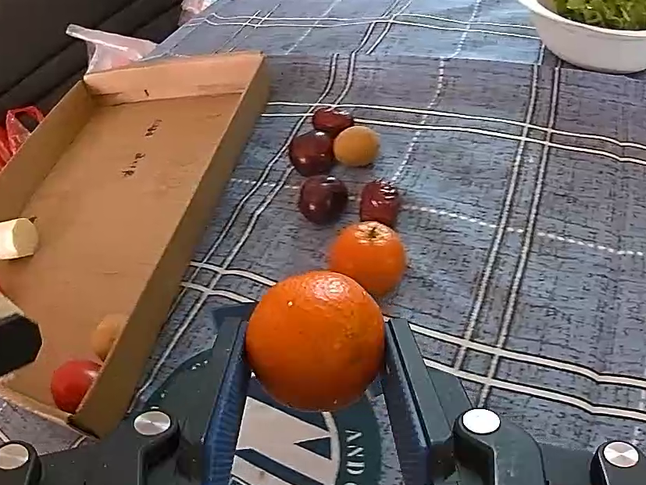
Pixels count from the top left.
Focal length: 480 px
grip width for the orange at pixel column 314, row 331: 3.2 centimeters
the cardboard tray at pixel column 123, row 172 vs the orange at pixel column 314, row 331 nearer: the orange
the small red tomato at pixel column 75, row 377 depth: 20.4 centimeters
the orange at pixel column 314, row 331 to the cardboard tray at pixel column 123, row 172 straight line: 29.5 centimeters
